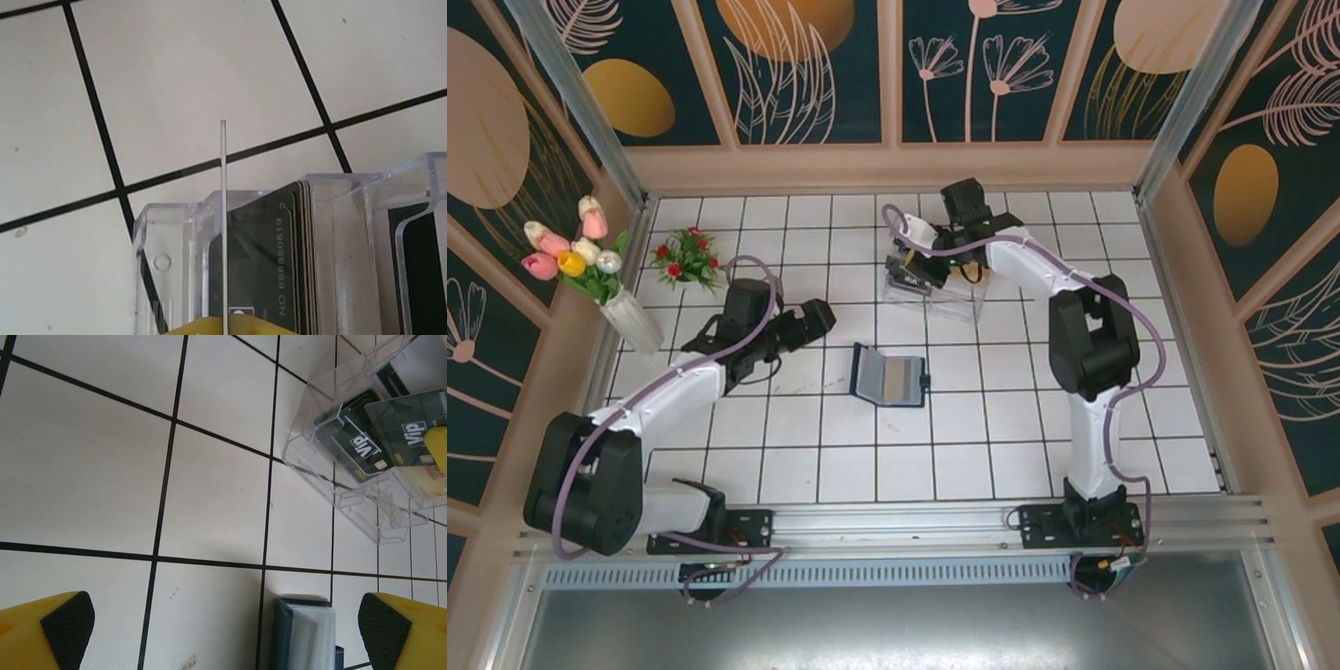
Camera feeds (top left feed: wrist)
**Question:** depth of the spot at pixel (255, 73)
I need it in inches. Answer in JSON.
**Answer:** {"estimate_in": 9.0}

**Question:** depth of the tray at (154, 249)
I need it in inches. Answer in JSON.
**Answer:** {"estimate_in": 7.8}

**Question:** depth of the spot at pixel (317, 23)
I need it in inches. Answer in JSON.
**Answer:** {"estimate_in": 9.4}

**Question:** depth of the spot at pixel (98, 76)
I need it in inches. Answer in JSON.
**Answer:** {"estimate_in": 8.6}

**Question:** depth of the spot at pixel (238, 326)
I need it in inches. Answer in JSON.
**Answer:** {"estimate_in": 3.4}

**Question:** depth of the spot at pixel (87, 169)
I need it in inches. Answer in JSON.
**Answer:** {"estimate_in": 8.1}

